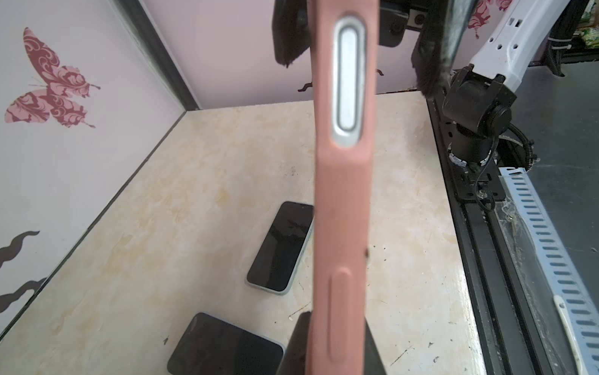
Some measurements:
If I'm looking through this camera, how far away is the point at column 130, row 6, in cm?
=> about 70.0 cm
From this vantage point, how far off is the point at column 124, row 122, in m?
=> about 0.711 m
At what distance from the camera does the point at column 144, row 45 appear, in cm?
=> about 76.0 cm
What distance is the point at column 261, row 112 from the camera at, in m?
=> about 0.726 m
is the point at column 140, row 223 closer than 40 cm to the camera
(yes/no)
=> no
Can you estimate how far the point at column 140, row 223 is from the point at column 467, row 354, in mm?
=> about 592 mm
